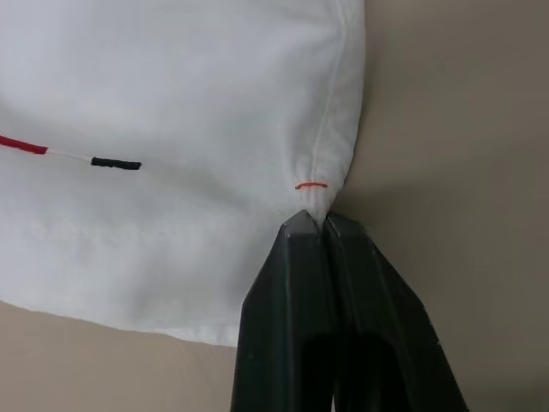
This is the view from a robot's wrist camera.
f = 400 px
The distance from the camera to the surface at (220, 223) is 9.9 cm.
The distance from the camera to the surface at (193, 233) is 9.9 cm.
The distance from the camera to the surface at (286, 20) is 9.3 cm.
The distance from the camera to the surface at (401, 96) is 9.8 cm.
